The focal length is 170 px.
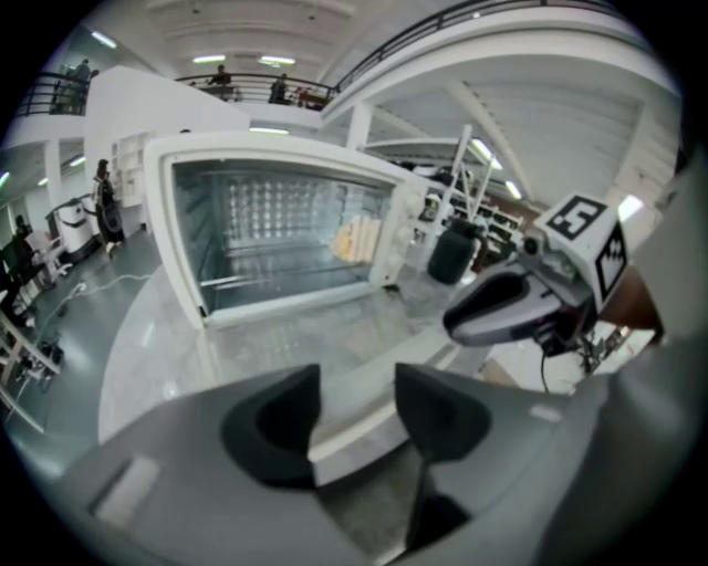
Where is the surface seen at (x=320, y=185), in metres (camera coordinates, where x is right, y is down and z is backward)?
(-0.092, -0.261, -0.396)

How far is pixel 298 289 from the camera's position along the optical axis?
0.329 m

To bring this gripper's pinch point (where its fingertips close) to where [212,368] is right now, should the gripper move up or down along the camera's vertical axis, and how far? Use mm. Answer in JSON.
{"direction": "down", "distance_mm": 66}

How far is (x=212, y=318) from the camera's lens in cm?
20.2

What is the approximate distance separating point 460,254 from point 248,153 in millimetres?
553

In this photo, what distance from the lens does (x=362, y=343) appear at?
0.895ft

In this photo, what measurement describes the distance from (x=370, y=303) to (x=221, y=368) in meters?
0.294

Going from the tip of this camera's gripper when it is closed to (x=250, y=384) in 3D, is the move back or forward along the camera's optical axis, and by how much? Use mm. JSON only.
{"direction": "back", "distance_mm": 53}

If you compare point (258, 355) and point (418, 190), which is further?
point (418, 190)

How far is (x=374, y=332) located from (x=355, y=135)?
320.2 centimetres

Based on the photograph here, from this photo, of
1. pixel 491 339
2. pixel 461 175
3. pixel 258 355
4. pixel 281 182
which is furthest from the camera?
pixel 461 175

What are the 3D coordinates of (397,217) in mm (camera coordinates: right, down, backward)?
(79, -124, -290)

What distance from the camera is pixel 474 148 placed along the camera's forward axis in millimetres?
1053

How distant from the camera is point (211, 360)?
183 millimetres

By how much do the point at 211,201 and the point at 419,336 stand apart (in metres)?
0.524

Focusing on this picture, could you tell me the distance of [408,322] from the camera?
339 millimetres

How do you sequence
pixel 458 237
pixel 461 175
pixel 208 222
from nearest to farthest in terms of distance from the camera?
pixel 208 222
pixel 458 237
pixel 461 175

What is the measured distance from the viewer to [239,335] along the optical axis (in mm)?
227

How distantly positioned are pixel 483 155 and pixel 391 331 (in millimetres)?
2000

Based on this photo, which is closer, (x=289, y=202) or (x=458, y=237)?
(x=289, y=202)

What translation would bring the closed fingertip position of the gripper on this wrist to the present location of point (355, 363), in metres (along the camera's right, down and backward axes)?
(-0.007, 0.068, -0.129)

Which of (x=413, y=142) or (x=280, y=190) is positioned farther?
(x=413, y=142)

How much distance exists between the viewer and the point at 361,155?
18.9 centimetres

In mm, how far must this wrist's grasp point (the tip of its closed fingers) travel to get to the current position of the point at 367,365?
148

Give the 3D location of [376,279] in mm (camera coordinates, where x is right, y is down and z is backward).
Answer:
(48, -10, -366)

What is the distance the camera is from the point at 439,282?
20.85 inches

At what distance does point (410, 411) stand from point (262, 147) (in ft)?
0.814
